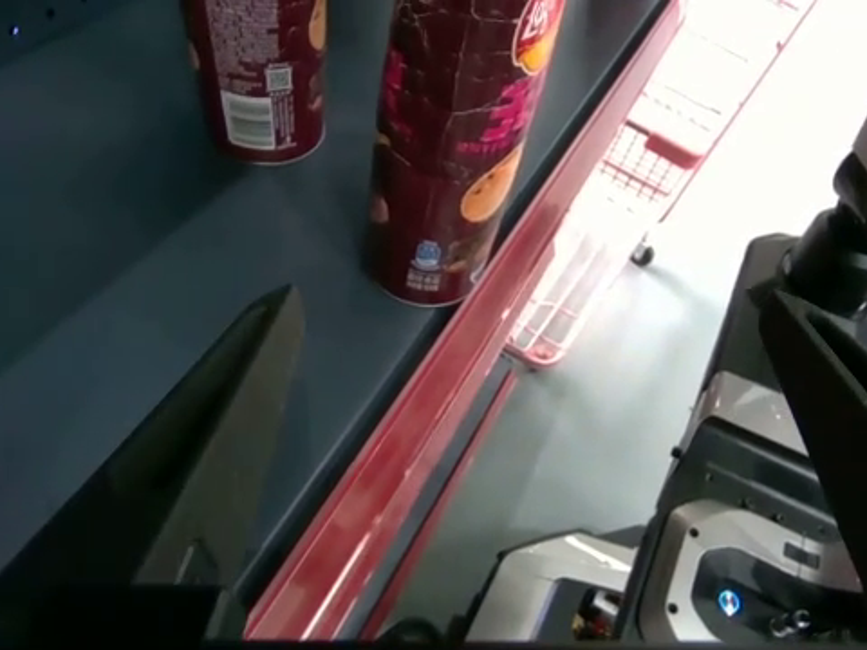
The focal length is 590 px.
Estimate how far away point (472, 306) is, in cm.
32.5
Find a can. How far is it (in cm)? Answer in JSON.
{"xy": [468, 53], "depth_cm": 19.8}
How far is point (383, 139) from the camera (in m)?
0.248
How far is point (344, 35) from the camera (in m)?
0.418
